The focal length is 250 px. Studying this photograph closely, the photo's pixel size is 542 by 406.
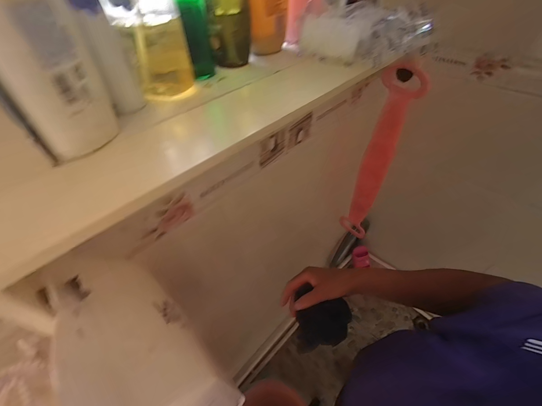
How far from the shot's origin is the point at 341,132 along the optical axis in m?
0.774

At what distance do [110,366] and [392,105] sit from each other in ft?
2.337

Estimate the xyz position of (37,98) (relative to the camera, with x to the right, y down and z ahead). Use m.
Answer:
(-0.196, -0.088, 0.208)

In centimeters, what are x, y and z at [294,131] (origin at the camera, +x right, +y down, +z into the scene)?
(4.6, -14.3, 49.5)

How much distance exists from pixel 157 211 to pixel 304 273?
0.268m

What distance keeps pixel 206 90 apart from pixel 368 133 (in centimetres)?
51.3

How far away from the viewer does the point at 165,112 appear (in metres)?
0.313

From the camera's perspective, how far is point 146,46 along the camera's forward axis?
1.011 ft

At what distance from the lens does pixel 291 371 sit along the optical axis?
1217 mm

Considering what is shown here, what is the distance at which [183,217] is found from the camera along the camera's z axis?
15.53 inches

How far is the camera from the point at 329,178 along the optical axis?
0.933 metres

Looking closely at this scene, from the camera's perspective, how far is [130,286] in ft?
1.015

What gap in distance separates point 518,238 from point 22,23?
20.27 inches

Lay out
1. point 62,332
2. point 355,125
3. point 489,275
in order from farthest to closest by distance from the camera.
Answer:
point 355,125 → point 489,275 → point 62,332

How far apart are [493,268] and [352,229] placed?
62.0 cm

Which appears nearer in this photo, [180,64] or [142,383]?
[142,383]

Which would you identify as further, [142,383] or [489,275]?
[489,275]

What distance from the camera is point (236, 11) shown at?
371 mm

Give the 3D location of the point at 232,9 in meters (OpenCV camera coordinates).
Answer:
(-0.058, -0.290, 0.371)

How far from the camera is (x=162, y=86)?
33.9 cm

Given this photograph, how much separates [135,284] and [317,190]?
78.9cm

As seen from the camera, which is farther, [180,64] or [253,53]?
[253,53]

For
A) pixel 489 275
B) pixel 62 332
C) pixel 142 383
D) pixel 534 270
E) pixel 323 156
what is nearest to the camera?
pixel 62 332
